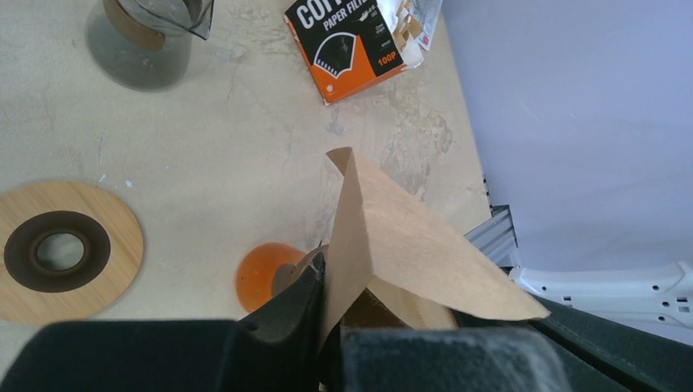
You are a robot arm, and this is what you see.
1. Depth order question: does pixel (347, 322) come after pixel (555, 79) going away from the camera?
no
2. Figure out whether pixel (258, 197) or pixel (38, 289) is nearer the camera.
pixel (38, 289)
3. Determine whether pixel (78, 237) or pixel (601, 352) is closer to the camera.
pixel (601, 352)
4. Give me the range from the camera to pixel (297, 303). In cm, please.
9.0 cm
